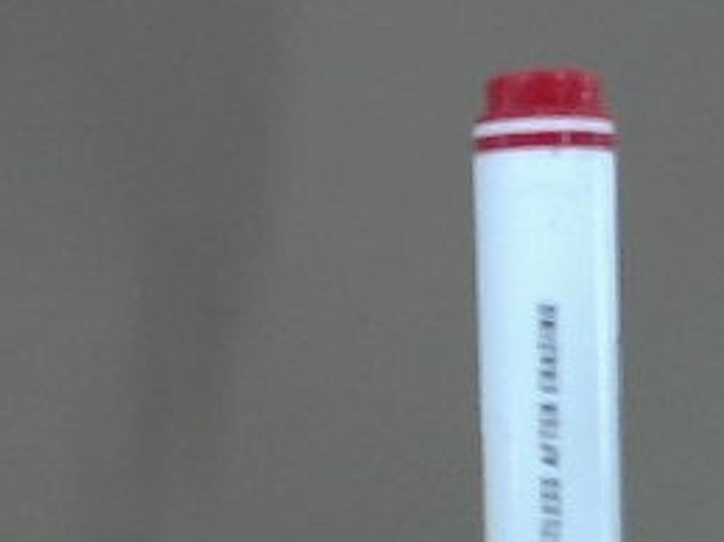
[request] Give the depth of pixel column 591, row 526 relative to the camera. Answer in m. Just the number.
[reply] 0.124
[request] Check if pixel column 222, row 255 is closer to camera than pixel column 588, row 255. Answer yes or no.
[reply] no
[request] Could you estimate how far pixel column 129, row 434 is from the camera? Answer in m. Just the number.
[reply] 0.271
[request] From the camera's point of view, which is nearer: pixel column 297, row 342 or pixel column 546, row 132?
[reply] pixel column 546, row 132
[request] please estimate depth for pixel column 65, row 177
Answer in m. Just the number.
[reply] 0.270
[request] Estimate the true distance between pixel column 129, row 434 and pixel column 297, row 342. Answer in m. Just the number.
[reply] 0.039
